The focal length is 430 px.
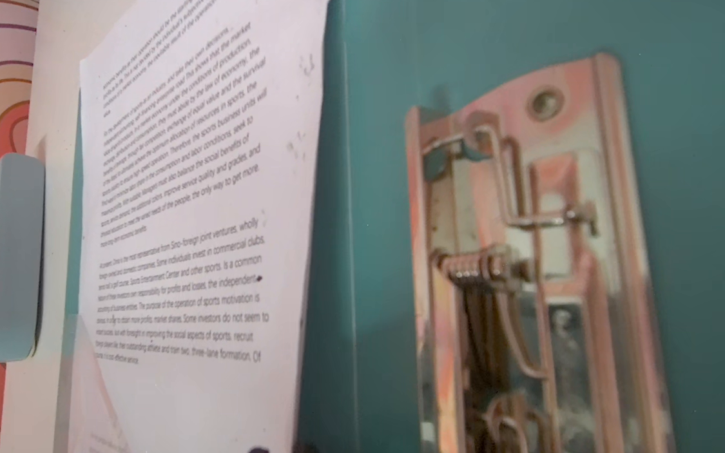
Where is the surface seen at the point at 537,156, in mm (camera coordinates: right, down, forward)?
(30, -12, 85)

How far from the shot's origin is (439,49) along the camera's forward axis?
10.1 centimetres

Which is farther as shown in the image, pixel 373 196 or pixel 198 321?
pixel 198 321

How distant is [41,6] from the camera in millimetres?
390

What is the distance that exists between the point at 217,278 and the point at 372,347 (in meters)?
0.064

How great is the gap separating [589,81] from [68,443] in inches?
10.99

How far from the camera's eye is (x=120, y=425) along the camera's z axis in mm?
177

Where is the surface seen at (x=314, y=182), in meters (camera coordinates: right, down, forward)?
(-0.014, -0.011, 0.117)

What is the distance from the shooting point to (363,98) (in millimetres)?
112

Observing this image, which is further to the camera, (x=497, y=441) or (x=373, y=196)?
(x=373, y=196)

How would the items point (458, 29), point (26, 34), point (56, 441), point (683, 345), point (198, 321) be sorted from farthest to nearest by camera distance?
point (26, 34) → point (56, 441) → point (198, 321) → point (458, 29) → point (683, 345)

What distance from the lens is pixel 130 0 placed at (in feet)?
0.739

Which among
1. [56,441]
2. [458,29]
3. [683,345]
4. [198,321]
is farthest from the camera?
[56,441]

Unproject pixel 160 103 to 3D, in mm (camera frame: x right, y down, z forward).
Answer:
(-91, -52, 182)

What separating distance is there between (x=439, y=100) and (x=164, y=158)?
0.411 feet

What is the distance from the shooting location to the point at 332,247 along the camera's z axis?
0.373ft

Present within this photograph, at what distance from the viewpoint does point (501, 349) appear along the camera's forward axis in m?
0.084

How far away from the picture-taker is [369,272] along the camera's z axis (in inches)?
4.18

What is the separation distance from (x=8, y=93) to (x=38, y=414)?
350mm

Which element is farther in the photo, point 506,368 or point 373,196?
point 373,196

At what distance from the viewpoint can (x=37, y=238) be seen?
0.293 metres

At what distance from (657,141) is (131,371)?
18.9 centimetres

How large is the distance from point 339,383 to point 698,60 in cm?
8.7
